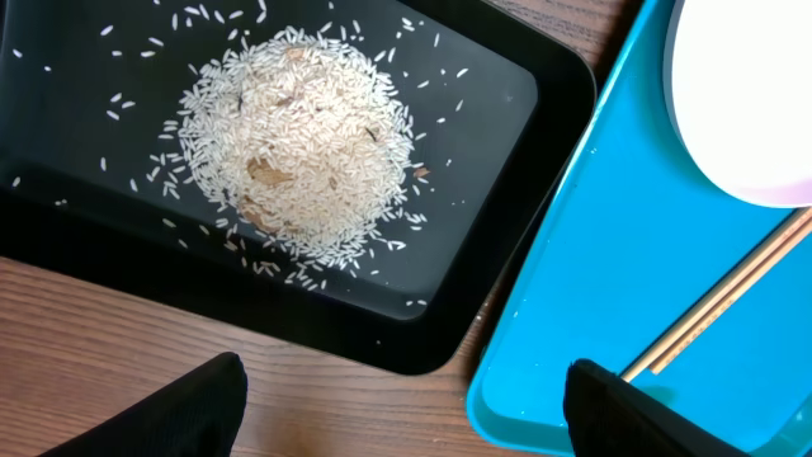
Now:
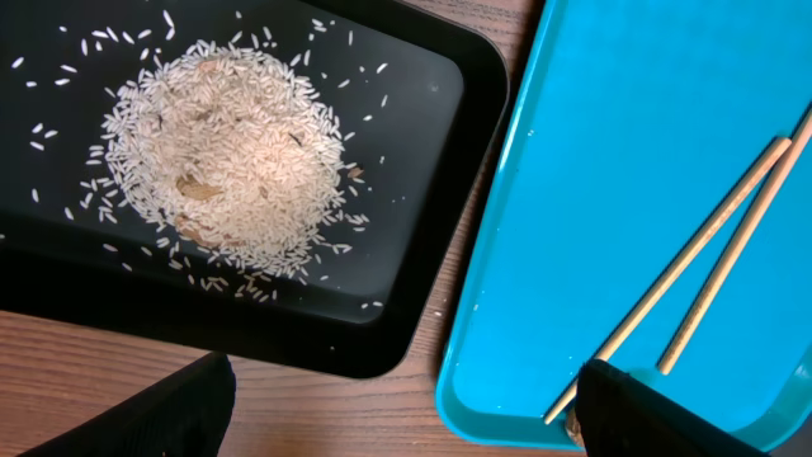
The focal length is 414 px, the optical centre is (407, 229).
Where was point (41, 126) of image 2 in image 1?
[119, 96]
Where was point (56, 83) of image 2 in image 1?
[141, 54]
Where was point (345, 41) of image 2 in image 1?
[431, 42]
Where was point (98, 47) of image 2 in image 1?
[188, 23]
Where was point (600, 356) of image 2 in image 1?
[626, 371]
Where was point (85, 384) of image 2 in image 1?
[123, 355]
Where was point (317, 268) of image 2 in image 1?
[369, 262]
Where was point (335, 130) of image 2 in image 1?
[408, 128]
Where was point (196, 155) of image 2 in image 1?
[272, 140]
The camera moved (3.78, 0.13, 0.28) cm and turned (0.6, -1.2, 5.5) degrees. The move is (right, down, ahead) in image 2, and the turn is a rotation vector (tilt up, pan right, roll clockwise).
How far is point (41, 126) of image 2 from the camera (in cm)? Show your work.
Match in image 1: (119, 96)
Lens distortion: small
Corrected for the turn = (119, 96) rotated by (-0.6, 1.2, -5.5) degrees = (122, 130)
Shift in x = 122 - 41 = 81 px
Pixels from centre = 122 - 407 = -285 px
Depth = (focal length × move right - pixels from centre × move ahead) / shift = (414 × 3.78 - (-285) × 0.28) / 81 = (1564.92 - (-79.8)) / 81 = 1644.72 / 81 = 20.3 cm
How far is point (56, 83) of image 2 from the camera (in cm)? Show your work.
Match in image 1: (141, 54)
Lens distortion: small
Corrected for the turn = (141, 54) rotated by (-0.6, 1.2, -5.5) degrees = (139, 87)
Shift in x = 139 - 56 = 83 px
Pixels from centre = 139 - 407 = -268 px
Depth = (focal length × move right - pixels from centre × move ahead) / shift = (414 × 3.78 - (-268) × 0.28) / 83 = (1564.92 - (-75.04)) / 83 = 1639.96 / 83 = 19.8 cm
